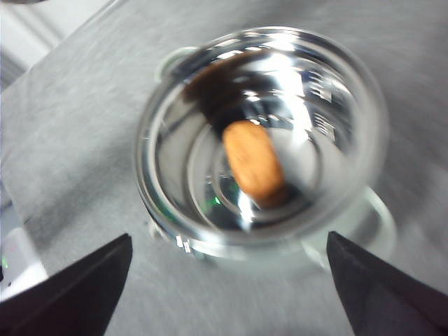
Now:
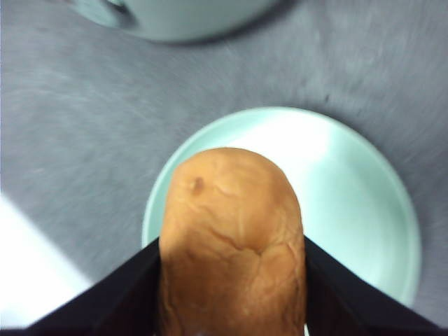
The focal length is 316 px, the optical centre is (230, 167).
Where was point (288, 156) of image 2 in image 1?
out of view
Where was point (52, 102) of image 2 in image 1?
[141, 286]
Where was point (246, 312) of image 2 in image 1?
out of view
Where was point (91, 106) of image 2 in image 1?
[170, 298]
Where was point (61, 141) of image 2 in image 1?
[141, 323]
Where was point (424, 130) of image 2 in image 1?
out of view
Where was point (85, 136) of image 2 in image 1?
[160, 324]
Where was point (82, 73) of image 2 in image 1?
[169, 268]
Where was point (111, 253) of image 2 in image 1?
out of view
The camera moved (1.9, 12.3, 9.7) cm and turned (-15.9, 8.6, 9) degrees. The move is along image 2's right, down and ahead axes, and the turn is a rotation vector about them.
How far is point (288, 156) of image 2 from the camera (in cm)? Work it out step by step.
Same point in image 1: out of view, so can't triangulate
Depth by eye ≈ 25.6 cm
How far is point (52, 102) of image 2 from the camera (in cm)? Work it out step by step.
Same point in image 1: (141, 286)
Lens distortion: small
Without the rotation = (141, 286) rotated by (15.9, -8.6, -9) degrees = (108, 212)
Disparity in y = 212 - 102 = 110 px
Pixels from centre = 212 - 167 = 45 px
Depth = (focal length × move down - pixels from centre × move ahead) / disparity = (316 × 12.3 - 45 × 9.7) / 110 = (3886.8 - 436.5) / 110 = 3450.3 / 110 = 31.4 cm
